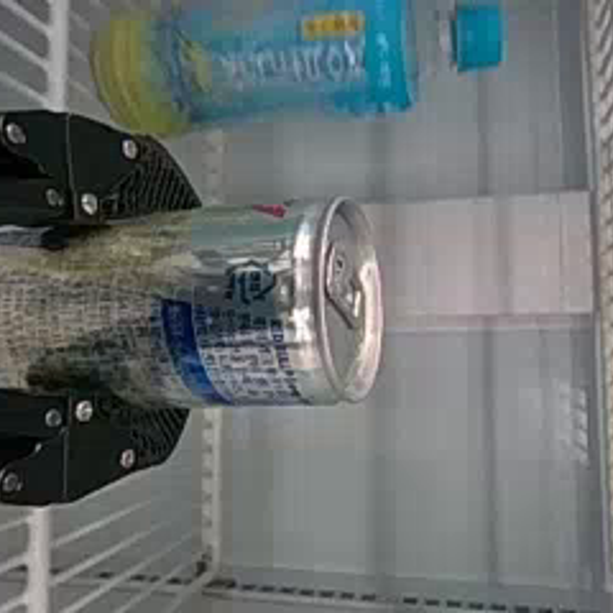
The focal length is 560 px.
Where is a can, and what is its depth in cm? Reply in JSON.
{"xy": [205, 307], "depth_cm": 12.2}
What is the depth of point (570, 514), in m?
0.375
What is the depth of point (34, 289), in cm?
13.1
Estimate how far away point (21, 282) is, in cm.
13.2
